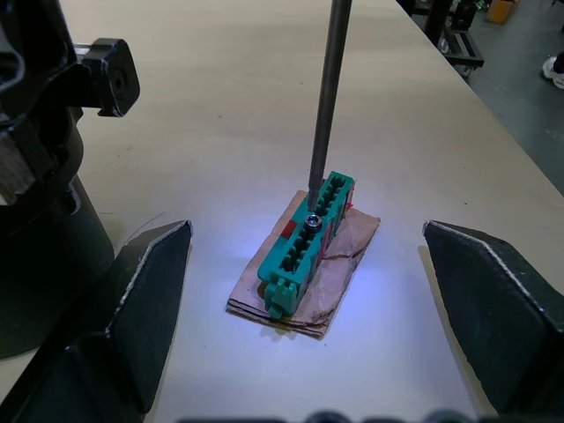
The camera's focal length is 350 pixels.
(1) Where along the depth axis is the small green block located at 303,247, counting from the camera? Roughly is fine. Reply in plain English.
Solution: The small green block located at 303,247 sits about 9 centimetres away.
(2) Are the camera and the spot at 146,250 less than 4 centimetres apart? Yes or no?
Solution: No.
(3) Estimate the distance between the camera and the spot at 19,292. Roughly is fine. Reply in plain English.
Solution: Roughly 7 centimetres from the viewpoint.
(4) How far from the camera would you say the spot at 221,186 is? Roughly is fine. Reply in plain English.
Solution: Roughly 12 centimetres.
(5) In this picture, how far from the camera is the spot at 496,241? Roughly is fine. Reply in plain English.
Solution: About 8 centimetres.
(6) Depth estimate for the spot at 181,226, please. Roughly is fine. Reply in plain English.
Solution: 9 centimetres from the camera.
